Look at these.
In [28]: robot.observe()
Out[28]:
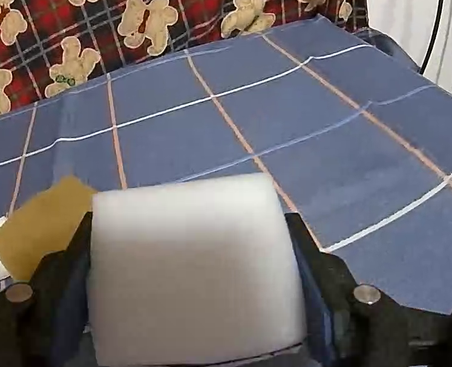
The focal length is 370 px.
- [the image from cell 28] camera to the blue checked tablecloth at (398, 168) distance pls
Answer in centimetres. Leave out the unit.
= 21.6
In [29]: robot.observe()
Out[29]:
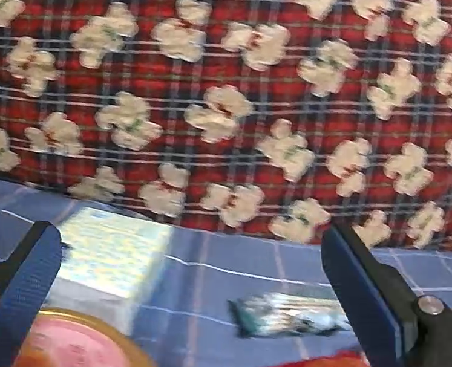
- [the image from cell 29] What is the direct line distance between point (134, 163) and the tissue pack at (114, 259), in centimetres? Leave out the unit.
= 21.6
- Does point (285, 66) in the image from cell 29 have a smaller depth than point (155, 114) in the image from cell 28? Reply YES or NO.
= NO
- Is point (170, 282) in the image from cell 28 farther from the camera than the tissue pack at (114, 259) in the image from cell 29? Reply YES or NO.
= NO
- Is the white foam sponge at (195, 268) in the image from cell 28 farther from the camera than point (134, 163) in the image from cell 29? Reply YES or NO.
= NO
